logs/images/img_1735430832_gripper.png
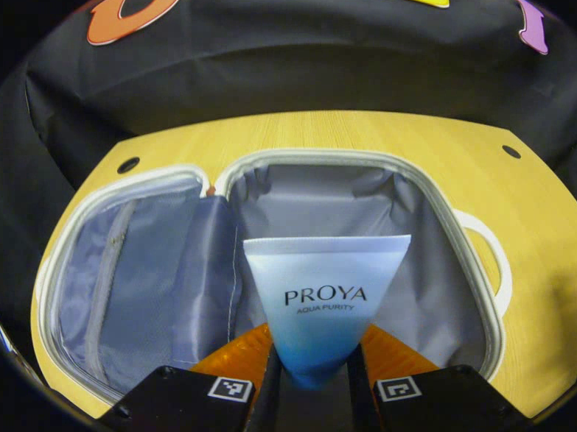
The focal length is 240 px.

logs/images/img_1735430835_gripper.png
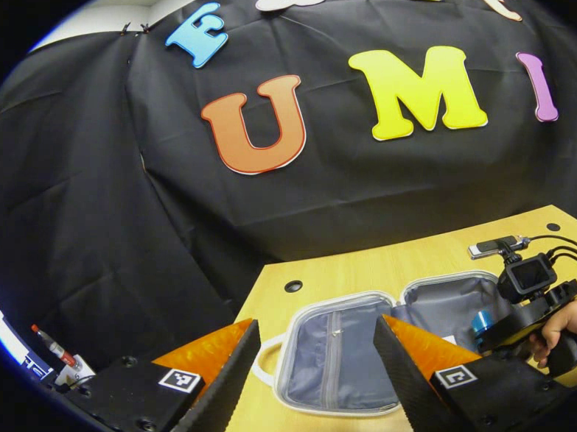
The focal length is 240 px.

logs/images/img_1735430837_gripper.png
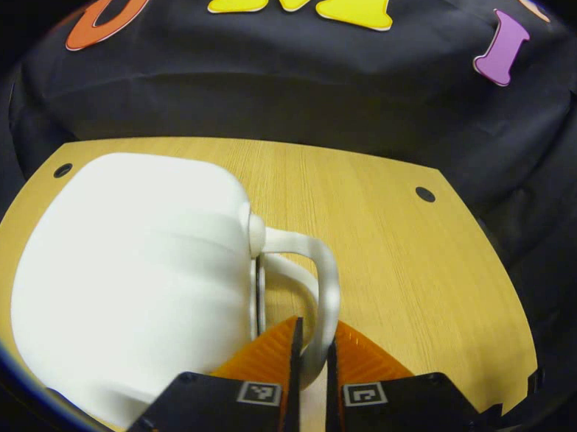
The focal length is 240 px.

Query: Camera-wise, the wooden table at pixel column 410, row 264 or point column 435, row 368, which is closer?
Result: Point column 435, row 368.
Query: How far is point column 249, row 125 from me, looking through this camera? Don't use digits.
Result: Forty-seven centimetres.
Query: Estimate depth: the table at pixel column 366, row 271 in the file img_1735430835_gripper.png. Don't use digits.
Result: Fifty-six centimetres.
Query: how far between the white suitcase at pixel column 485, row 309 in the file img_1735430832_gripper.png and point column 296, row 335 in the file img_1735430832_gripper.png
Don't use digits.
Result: Fourteen centimetres.
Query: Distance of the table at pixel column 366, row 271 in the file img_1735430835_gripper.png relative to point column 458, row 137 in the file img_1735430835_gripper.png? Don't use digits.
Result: Forty-nine centimetres.
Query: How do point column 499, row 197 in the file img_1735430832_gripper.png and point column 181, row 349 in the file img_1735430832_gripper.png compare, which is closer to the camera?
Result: Point column 181, row 349 in the file img_1735430832_gripper.png.
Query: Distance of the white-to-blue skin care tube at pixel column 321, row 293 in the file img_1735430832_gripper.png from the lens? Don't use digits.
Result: Eight centimetres.
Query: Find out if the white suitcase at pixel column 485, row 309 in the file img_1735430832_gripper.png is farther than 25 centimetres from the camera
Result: No.
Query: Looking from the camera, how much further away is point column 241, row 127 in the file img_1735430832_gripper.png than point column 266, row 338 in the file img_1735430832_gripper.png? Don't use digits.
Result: Thirty-two centimetres.
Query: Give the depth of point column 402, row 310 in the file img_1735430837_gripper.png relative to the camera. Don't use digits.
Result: Twenty-eight centimetres.
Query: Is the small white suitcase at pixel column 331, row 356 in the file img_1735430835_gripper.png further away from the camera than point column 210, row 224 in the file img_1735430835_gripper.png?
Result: No.
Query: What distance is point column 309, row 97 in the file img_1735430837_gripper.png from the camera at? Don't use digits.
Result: Forty-two centimetres.
